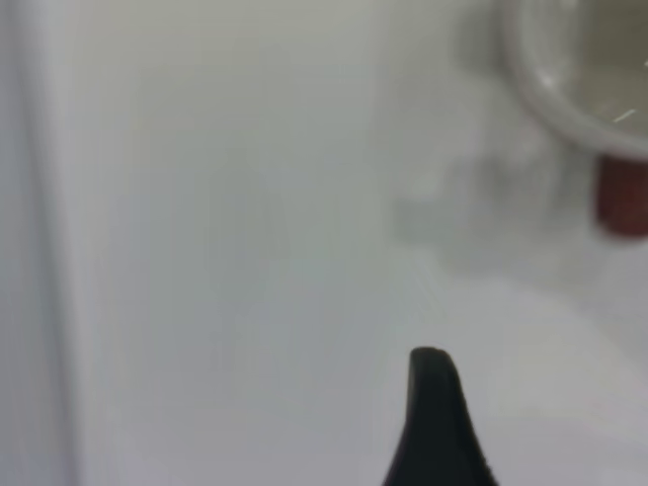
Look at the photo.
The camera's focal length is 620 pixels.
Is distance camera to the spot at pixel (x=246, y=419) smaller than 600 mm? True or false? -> true
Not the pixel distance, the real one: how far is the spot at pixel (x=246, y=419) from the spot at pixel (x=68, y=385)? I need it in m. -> 0.136 m
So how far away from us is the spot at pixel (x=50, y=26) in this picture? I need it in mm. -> 362 mm
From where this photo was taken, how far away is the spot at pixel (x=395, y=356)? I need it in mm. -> 349 mm
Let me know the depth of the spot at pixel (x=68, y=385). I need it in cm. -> 43.8 cm
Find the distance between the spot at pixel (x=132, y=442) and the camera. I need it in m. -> 0.439 m
